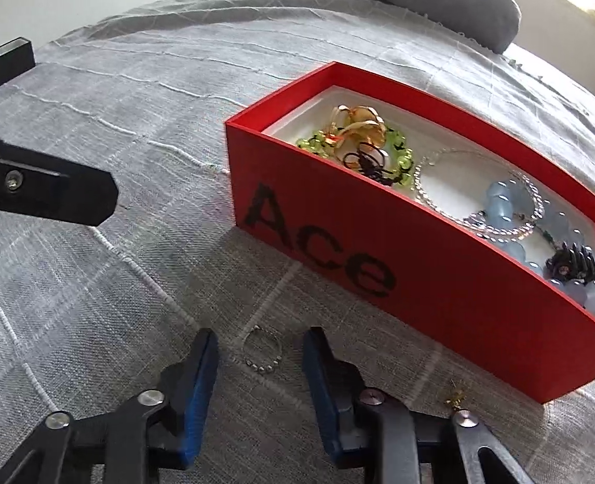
The photo places the spot at (149,209) at a depth of 15.4 cm.
The grey checked bedspread at (105,280) lies at a distance from the red open box at (442,286) of about 13.9 cm.
Subtracting the depth of the red open box at (442,286) from that of the spot at (35,128) gives 10.5 cm.
Depth-wise, of the grey checked bedspread at (105,280) and the spot at (94,221), the nearer is the spot at (94,221).
From the look of it, the tiny gold earring at (456,397) is 10.6 cm from the camera.
The distance between the lens and the spot at (105,376) is 9.9 cm.
Comparing how far the spot at (234,369) and the spot at (399,51) are from the camera, the nearer is the spot at (234,369).
The spot at (247,186) appears at a camera distance of 12.7 cm.
